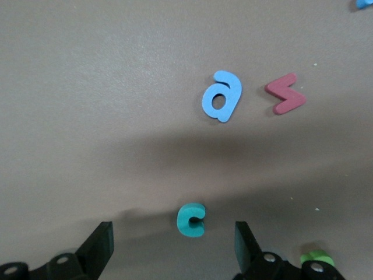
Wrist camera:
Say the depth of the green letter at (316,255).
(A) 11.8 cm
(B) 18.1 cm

(B)

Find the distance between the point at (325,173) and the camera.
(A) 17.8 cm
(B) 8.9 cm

(A)

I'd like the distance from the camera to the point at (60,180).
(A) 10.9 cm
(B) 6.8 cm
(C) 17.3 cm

(C)

